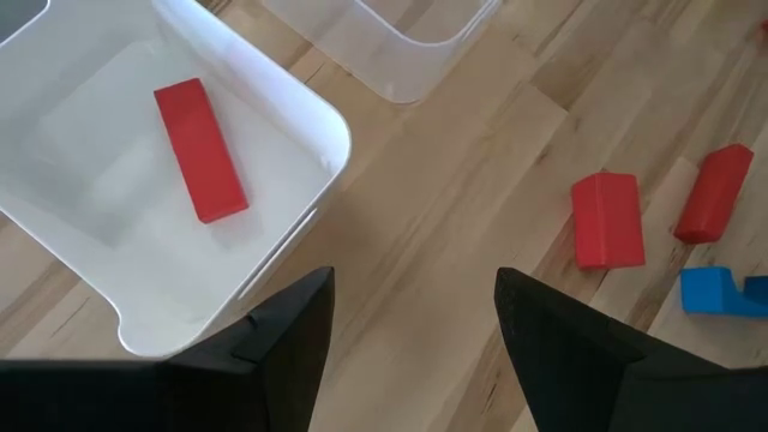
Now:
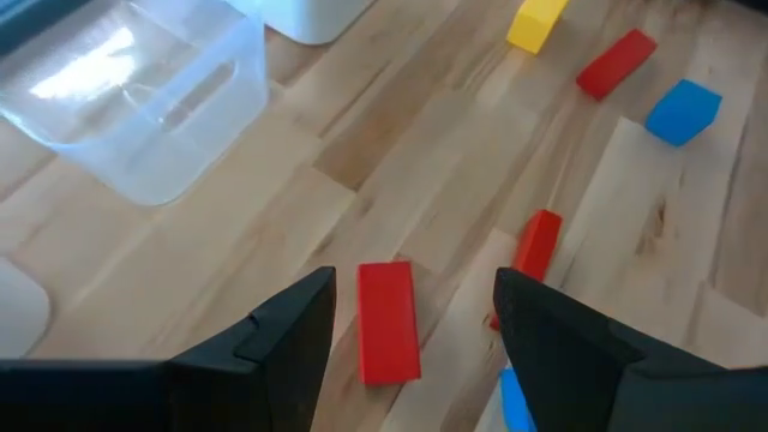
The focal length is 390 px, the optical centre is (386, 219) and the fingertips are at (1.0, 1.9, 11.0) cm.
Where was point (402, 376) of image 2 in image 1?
[623, 262]
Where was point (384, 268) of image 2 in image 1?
[615, 177]
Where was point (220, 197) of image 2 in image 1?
[454, 103]
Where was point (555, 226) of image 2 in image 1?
[747, 159]
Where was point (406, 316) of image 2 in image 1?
[636, 217]
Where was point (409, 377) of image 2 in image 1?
[630, 264]
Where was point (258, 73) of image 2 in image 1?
out of view
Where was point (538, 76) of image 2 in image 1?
[728, 16]
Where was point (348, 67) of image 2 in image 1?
out of view
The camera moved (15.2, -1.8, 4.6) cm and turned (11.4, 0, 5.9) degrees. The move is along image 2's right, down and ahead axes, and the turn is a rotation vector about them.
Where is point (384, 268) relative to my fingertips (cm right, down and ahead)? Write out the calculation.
In image 1: (615, 177)
Lens distortion: small
With the camera's turn undone = (615, 177) rotated by (-11.4, 0, -5.9) degrees = (612, 232)
Disparity in x = 612 − 384 = 228 px
Pixels from centre = 612 − 386 = 226 px
Depth = (focal length × move right − pixels from centre × move ahead) / disparity = (390 × 15.2 − 226 × 4.6) / 228 = (5928 − 1039.6) / 228 = 4888.4 / 228 = 21.4 cm
Right of the camera = (x − centre x) × depth / focal length = (384 − 386) × 21.4 / 390 = -0.1 cm
Down from the camera = (y − centre y) × depth / focal length = (268 − 219) × 21.4 / 390 = 2.7 cm
From the fingertips = (right, down, depth) − fingertips = (-0.1, 2.7, 21.4) − (1.0, 1.9, 11.0) = (-1.1, 0.8, 10.4) cm
Between the fingers? no
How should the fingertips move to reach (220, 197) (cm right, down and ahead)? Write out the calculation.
In image 1: (454, 103)
Lens distortion: small
With the camera's turn undone = (454, 103) rotated by (-11.4, 0, -5.9) degrees = (443, 178)
Disparity in x = 443 − 220 = 223 px
Pixels from centre = 443 − 386 = 57 px
Depth = (focal length × move right − pixels from centre × move ahead) / disparity = (390 × 15.2 − 57 × 4.6) / 223 = (5928 − 262.2) / 223 = 5665.8 / 223 = 25.4 cm
Right of the camera = (x − centre x) × depth / focal length = (220 − 386) × 25.4 / 390 = -10.8 cm
Down from the camera = (y − centre y) × depth / focal length = (197 − 219) × 25.4 / 390 = -1.4 cm
From the fingertips = (right, down, depth) − fingertips = (-10.8, -1.4, 25.4) − (1.0, 1.9, 11.0) = (-11.8, -3.3, 14.4) cm
Between the fingers? no
